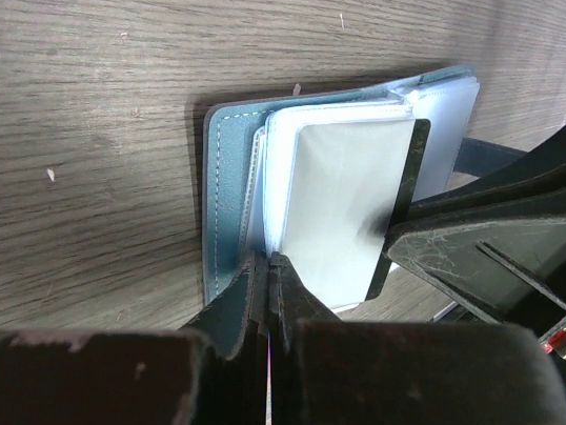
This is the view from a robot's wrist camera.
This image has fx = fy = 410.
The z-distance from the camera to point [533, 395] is 3.1 cm.
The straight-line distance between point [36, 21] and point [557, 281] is 19.3 cm.
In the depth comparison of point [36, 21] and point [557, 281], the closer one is point [36, 21].
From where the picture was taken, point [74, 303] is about 11.1 cm away.
